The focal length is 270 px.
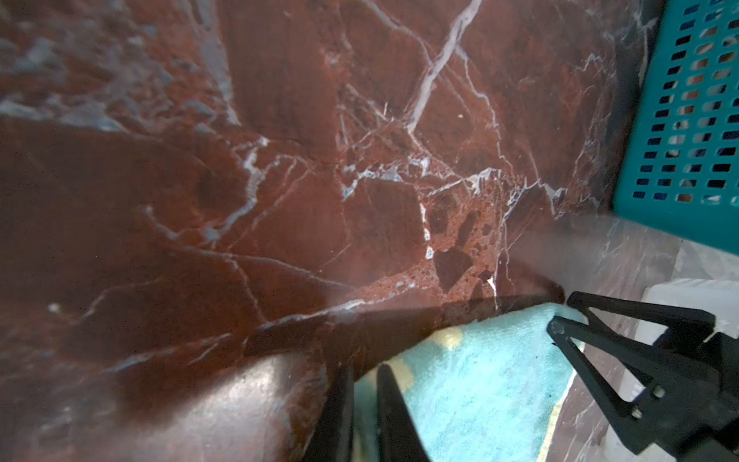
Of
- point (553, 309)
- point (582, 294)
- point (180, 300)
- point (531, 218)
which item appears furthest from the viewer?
point (582, 294)

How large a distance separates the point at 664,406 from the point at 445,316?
0.141m

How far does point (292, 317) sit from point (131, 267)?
0.050m

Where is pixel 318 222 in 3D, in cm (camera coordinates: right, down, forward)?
(-1.9, -0.3, 9.7)

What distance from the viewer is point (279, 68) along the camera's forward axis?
80 millimetres

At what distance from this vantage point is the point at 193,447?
0.088m

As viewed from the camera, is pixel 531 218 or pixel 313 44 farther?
pixel 531 218

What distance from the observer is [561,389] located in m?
0.240

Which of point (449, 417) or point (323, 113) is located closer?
point (323, 113)

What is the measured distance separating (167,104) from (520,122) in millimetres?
165

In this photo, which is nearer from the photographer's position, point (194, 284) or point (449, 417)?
point (194, 284)

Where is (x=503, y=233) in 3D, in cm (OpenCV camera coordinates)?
(8.2, 0.1, 16.6)

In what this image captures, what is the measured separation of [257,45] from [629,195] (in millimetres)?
311

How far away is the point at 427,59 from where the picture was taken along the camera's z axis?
0.359ft

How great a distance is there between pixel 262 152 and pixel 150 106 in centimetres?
2.8

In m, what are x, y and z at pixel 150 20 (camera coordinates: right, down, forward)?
(-0.053, -0.048, 0.063)

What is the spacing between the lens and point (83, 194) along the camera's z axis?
0.205ft

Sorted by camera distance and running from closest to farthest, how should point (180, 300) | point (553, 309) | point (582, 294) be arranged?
point (180, 300) < point (553, 309) < point (582, 294)

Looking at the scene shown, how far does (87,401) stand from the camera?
0.231 feet

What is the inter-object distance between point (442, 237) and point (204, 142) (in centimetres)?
10.7

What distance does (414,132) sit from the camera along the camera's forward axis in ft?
0.371

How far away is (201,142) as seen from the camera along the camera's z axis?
2.88 inches

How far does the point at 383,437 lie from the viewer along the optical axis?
0.064 meters
